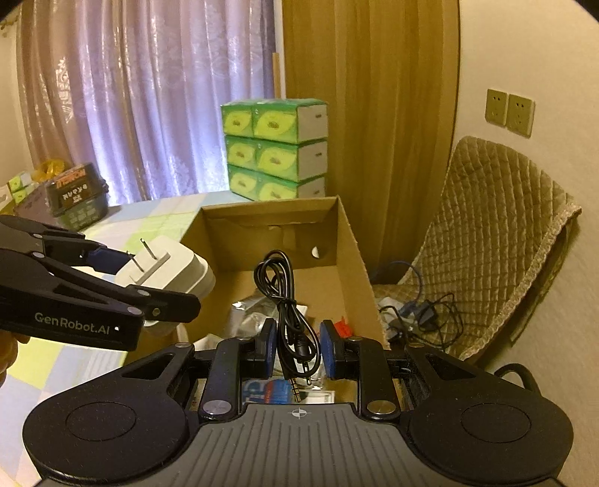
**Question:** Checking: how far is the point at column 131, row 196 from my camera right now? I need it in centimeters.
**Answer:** 148.9

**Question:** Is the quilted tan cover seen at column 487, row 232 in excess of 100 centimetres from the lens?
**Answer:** No.

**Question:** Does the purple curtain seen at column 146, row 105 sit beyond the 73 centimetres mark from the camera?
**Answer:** Yes.

